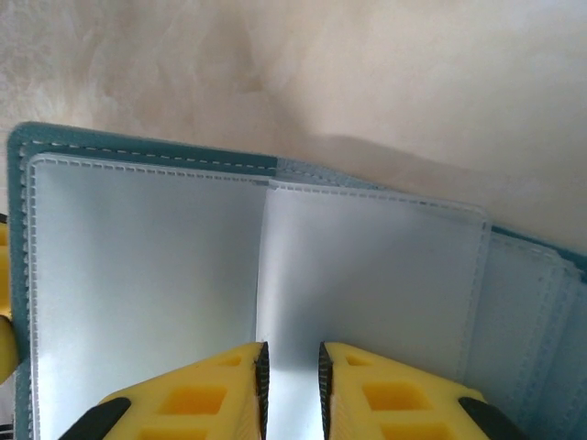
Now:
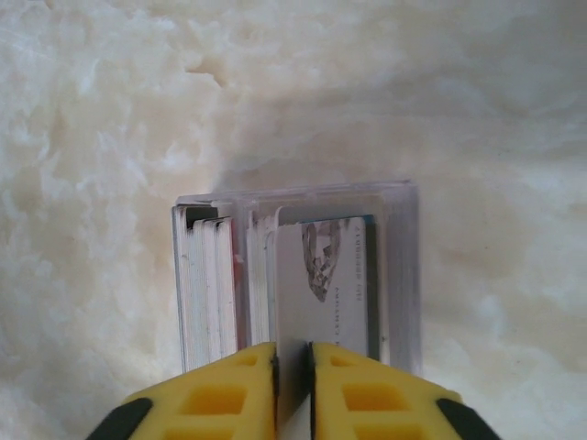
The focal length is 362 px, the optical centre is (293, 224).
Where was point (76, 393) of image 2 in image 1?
[152, 41]
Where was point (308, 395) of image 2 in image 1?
on the gripper
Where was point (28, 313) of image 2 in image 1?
out of view
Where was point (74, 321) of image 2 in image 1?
out of view
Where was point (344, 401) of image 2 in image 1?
on the gripper
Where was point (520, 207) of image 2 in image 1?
out of view
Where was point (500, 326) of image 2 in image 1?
out of view
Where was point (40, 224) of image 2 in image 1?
out of view
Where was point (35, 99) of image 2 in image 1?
out of view
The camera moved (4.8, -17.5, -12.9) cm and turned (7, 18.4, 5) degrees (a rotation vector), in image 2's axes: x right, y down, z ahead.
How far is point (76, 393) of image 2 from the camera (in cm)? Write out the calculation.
Same point in image 1: (152, 41)
Lens distortion: small
Without the rotation = (152, 41) rotated by (-7, -18.4, -5) degrees = (-11, 82)
Disparity in y = 82 - 393 = -311 px
Pixels from centre = 82 - 224 = -142 px
Depth = (focal length * move down - pixels from centre * move ahead) / disparity = (362 * (-17.5) - (-142) * (-12.9)) / (-311) = (-6335 - 1831.8) / (-311) = -8166.8 / (-311) = 26.3 cm
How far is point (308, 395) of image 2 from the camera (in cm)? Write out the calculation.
Same point in image 1: it moves with the camera, so can't triangulate
Depth ≈ 9.2 cm
